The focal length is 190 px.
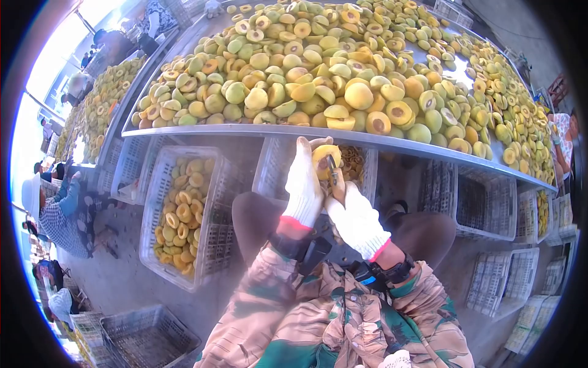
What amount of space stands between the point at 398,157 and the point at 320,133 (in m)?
0.564

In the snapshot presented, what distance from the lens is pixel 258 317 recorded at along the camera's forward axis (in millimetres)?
216

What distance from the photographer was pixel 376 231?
0.807 ft

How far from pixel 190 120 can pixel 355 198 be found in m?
0.470

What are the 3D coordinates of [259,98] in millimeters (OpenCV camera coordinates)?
(-95, -200, 417)

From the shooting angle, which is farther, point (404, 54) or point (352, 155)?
point (352, 155)

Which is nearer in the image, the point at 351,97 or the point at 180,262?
the point at 351,97

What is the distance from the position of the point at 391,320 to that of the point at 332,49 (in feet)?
2.199

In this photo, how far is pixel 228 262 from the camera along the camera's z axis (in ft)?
2.431

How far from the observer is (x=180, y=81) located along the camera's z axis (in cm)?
44.2

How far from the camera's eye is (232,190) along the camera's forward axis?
0.748m

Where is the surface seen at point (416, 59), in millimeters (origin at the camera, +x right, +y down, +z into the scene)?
(451, -465, 498)

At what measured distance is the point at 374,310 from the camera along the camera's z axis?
0.214 m

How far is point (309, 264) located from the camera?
0.935 feet

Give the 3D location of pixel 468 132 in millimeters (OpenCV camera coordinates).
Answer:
(499, -145, 368)

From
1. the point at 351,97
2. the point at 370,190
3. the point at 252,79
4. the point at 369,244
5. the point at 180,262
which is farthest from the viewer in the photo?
the point at 180,262

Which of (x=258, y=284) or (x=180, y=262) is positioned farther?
(x=180, y=262)

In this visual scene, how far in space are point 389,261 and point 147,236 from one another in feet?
2.754

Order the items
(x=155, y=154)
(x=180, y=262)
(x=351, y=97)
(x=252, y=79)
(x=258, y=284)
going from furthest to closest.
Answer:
(x=155, y=154) > (x=180, y=262) > (x=252, y=79) > (x=351, y=97) > (x=258, y=284)

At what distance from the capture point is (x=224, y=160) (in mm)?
627

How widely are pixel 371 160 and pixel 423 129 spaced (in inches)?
7.92

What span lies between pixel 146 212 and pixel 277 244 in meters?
0.650

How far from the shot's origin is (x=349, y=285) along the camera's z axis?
35.1 centimetres
